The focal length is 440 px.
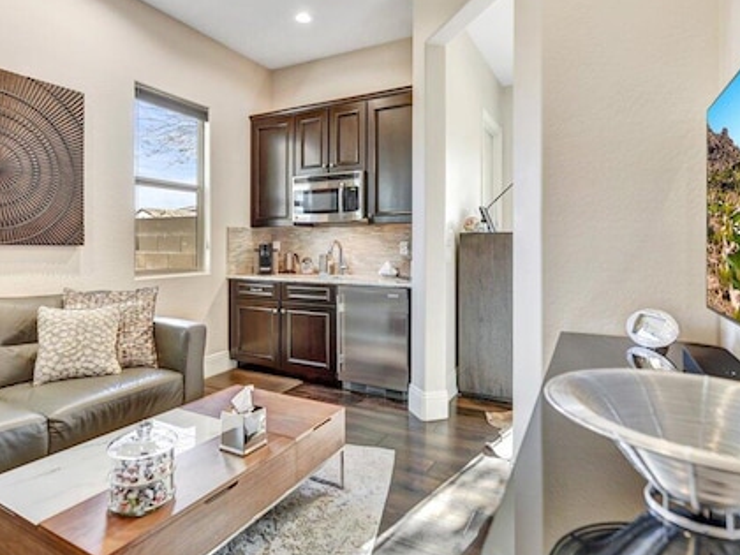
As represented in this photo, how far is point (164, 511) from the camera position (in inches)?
54.6

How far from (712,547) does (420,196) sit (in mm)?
2766

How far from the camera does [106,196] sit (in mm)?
3135

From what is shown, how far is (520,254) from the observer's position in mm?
2127

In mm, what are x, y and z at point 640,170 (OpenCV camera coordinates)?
(1104, -450, 1827)

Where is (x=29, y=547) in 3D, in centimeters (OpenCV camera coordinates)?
(-100, 78, 131)

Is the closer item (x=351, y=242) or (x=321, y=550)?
(x=321, y=550)

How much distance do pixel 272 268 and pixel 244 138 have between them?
137cm

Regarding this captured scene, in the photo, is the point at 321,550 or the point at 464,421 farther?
the point at 464,421

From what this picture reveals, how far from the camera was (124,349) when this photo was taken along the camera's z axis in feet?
8.93

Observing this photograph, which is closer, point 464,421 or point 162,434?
point 162,434

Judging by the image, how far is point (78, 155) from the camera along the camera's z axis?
2.90 metres

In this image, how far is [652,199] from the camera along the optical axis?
5.96 feet

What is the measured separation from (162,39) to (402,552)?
12.9ft

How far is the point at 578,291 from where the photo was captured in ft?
6.32

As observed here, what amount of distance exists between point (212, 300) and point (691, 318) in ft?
11.9

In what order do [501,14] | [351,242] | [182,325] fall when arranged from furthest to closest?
[351,242] → [501,14] → [182,325]

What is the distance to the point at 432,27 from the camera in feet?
9.64

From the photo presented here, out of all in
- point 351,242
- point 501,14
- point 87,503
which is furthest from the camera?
point 351,242

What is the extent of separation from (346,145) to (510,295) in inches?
76.9

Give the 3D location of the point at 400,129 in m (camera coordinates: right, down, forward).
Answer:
(0.26, -1.30, 3.74)

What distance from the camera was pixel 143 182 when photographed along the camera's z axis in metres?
3.50

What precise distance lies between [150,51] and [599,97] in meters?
3.32
